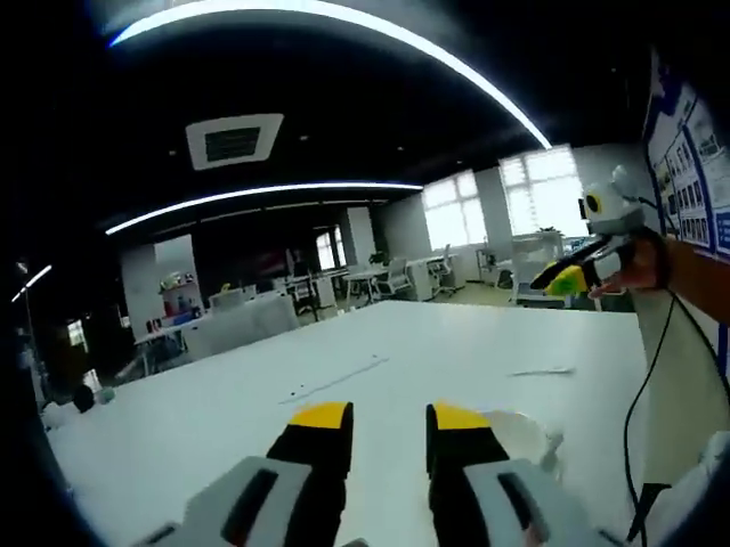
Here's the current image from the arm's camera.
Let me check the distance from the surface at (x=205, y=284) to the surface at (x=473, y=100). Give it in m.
Approximately 5.65 m.
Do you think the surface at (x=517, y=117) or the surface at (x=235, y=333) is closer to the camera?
The surface at (x=235, y=333).
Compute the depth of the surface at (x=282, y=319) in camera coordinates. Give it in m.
Approximately 1.12 m.
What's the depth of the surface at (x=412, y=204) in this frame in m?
Approximately 5.48 m.
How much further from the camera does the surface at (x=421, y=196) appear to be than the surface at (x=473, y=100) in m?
Approximately 3.25 m.
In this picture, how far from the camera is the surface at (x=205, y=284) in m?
Approximately 4.07 m.
